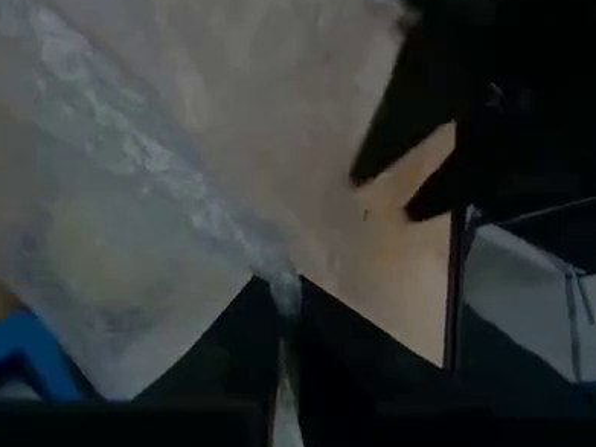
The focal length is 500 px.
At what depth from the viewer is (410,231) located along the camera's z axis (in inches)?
14.87

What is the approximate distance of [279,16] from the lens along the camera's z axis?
0.34 meters

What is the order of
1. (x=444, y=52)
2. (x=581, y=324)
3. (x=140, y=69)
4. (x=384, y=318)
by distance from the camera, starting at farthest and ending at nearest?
(x=581, y=324) > (x=384, y=318) > (x=140, y=69) > (x=444, y=52)

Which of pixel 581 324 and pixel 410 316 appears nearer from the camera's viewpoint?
pixel 410 316

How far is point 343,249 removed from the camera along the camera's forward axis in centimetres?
32.3

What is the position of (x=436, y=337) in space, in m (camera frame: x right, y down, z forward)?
(0.095, 0.080, 0.362)

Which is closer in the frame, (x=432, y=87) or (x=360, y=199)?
(x=432, y=87)

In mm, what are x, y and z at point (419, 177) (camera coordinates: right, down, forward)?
(95, -36, 405)

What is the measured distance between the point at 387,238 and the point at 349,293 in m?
0.06

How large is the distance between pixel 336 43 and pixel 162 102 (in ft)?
0.54

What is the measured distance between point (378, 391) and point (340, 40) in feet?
1.17

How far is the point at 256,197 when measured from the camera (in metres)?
0.29

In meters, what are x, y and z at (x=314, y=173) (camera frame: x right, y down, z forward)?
(0.010, -0.033, 0.326)

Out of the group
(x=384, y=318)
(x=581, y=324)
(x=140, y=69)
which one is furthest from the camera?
(x=581, y=324)

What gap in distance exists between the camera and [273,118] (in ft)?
1.03

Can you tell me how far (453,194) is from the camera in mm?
279

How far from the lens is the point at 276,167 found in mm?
305

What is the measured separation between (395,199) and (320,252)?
9.6 cm

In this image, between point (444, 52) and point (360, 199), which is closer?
point (444, 52)

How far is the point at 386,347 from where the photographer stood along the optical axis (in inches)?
2.87

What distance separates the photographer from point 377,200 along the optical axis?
1.183 ft

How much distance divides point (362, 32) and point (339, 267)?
0.651 feet

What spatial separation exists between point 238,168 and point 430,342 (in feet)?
0.60
